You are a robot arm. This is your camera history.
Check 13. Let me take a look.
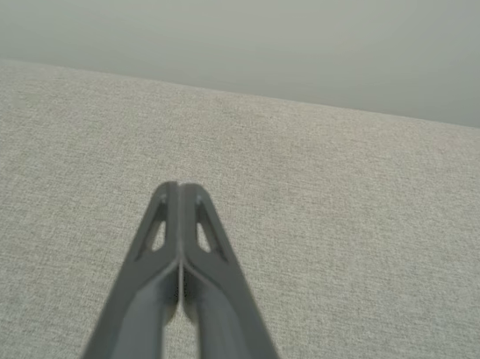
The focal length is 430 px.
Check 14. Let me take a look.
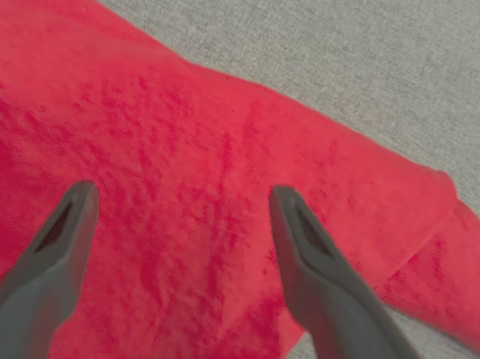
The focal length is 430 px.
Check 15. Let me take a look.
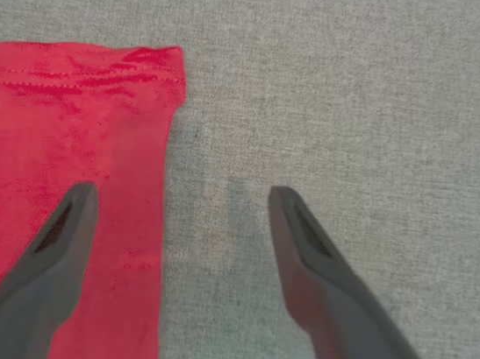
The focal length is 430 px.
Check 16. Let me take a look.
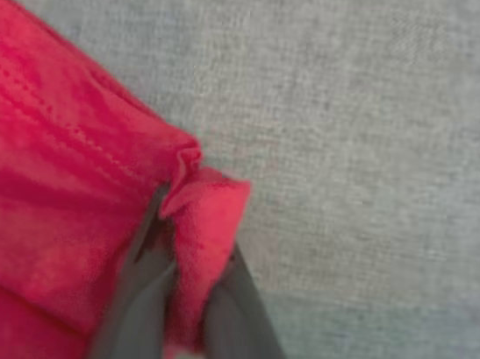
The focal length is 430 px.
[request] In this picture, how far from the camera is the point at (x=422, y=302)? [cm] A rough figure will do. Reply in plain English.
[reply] 11 cm from the camera.
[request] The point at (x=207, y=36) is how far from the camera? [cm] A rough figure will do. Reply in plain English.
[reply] Roughly 10 cm from the viewpoint.
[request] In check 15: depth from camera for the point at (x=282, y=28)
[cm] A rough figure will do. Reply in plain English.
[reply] About 18 cm from the camera.
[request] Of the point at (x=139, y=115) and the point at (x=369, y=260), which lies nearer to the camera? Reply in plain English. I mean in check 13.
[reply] the point at (x=369, y=260)
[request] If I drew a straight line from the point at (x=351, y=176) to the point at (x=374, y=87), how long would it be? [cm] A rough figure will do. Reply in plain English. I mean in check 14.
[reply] Roughly 6 cm.
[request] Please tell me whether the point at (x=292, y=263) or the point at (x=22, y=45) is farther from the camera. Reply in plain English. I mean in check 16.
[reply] The point at (x=292, y=263), I'd say.
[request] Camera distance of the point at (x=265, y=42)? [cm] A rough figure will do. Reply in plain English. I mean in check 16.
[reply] Around 10 cm.
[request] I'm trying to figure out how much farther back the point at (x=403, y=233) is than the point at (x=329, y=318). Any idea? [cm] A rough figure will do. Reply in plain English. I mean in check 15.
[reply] Approximately 9 cm.
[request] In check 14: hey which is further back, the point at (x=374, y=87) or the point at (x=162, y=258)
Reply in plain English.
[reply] My answer is the point at (x=374, y=87).
